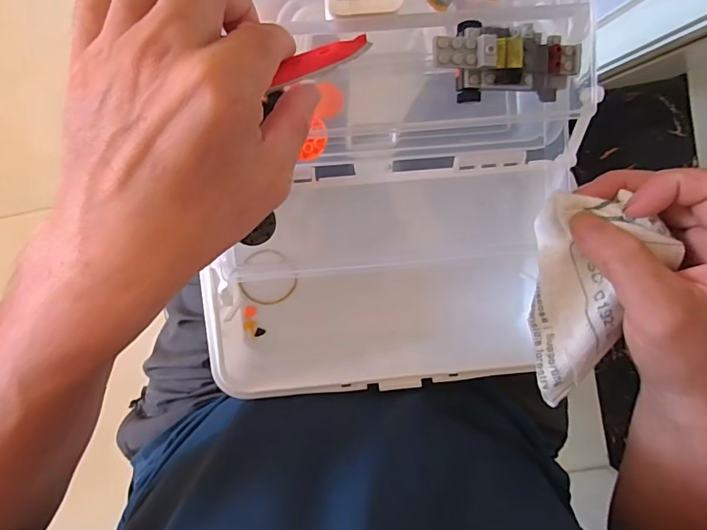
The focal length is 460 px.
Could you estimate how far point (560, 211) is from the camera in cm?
27.0

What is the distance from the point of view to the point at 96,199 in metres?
0.173

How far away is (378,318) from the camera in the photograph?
0.405m

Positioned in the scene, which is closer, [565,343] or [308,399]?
[565,343]

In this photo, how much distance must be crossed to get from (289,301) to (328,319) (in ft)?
0.125

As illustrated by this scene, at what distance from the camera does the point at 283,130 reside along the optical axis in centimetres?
21.3

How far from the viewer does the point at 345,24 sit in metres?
0.247

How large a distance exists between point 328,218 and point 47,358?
24.4 centimetres

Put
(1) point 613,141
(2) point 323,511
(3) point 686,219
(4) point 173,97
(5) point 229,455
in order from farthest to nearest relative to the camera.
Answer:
(1) point 613,141 → (5) point 229,455 → (3) point 686,219 → (2) point 323,511 → (4) point 173,97

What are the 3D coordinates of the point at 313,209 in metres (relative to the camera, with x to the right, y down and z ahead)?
(-0.035, -0.049, 0.388)

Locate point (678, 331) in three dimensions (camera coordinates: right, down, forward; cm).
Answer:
(16.4, 3.3, 23.9)

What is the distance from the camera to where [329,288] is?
1.303 feet

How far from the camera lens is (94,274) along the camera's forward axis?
0.177 meters

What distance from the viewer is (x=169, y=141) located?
0.166 metres

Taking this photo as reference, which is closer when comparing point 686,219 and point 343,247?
point 686,219

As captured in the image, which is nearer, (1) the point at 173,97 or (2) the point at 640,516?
(1) the point at 173,97

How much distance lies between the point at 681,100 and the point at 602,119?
130 millimetres

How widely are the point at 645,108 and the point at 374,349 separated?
810 mm

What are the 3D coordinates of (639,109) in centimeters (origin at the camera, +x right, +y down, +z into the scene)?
(54.8, -30.2, 87.0)

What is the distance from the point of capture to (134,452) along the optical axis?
43.3cm

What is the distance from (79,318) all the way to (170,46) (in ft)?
0.368

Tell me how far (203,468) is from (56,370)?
0.441 feet

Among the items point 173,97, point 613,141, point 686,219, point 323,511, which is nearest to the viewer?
point 173,97
